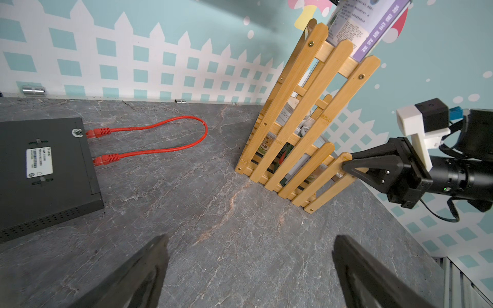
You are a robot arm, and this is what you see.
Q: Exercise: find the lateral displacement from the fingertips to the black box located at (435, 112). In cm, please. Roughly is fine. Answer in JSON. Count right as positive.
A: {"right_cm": 24}
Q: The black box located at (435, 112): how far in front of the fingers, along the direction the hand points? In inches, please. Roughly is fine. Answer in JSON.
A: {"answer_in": 6}
